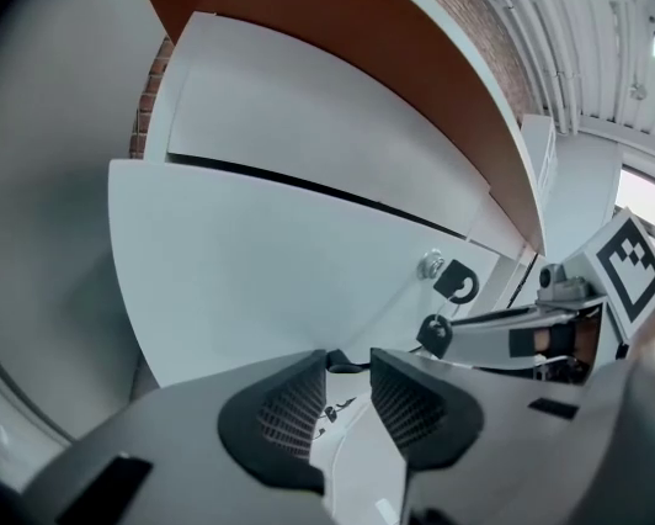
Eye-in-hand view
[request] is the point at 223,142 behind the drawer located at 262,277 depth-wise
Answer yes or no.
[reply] no
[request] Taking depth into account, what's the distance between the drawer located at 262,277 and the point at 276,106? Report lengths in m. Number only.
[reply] 0.107
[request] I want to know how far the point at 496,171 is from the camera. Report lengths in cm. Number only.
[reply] 13.5
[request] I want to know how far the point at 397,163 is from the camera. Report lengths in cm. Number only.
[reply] 11.8
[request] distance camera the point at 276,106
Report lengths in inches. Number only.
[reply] 3.1
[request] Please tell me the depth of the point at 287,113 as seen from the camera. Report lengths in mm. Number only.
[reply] 82
